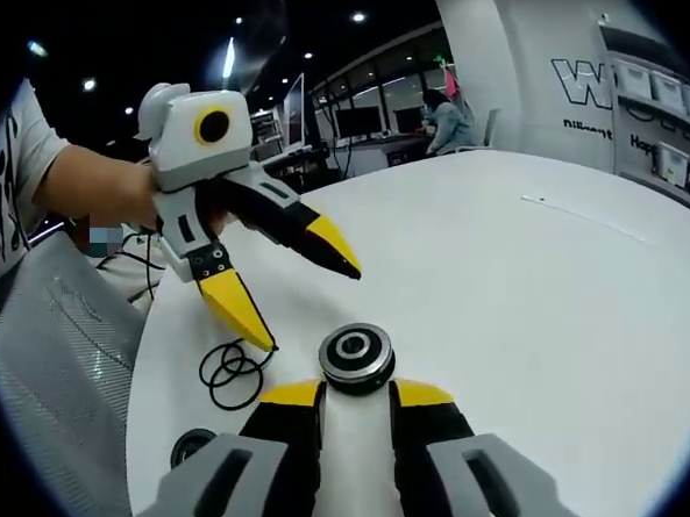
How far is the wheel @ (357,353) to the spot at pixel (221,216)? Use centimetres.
15.9 cm

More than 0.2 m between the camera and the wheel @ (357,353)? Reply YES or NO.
NO

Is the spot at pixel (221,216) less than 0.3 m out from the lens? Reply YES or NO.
YES

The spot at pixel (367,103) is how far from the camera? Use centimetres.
377.8 cm

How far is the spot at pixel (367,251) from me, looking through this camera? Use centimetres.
26.6 cm

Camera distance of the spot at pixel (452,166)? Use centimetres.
58.9 cm

